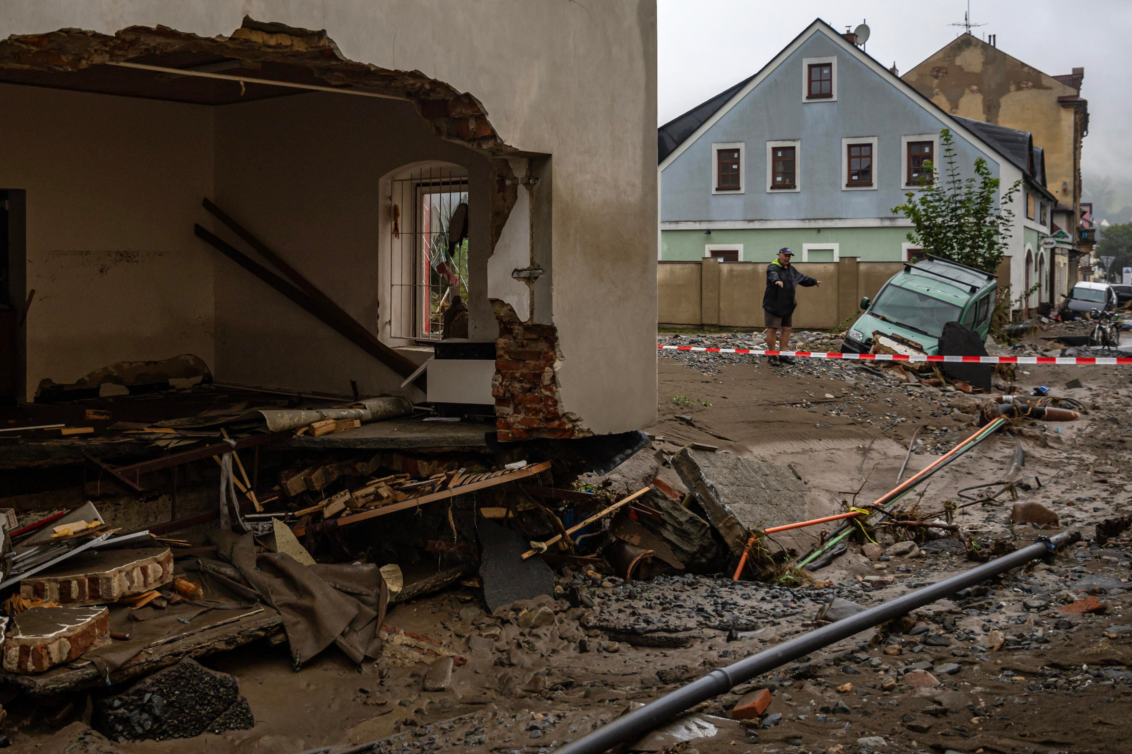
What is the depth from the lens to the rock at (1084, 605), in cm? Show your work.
Edges: (1059, 610), (1103, 606)
Physical size parallel to the image plane: about 26.4 cm
Apparent size = sqrt((1103 - 1059)^2 + (610 - 606)^2) = 44 px
Focal length: about 1020 px
Distance from the camera = focal length * physical size / apparent size = 1020 * 26.4 / 44 = 612.0 cm
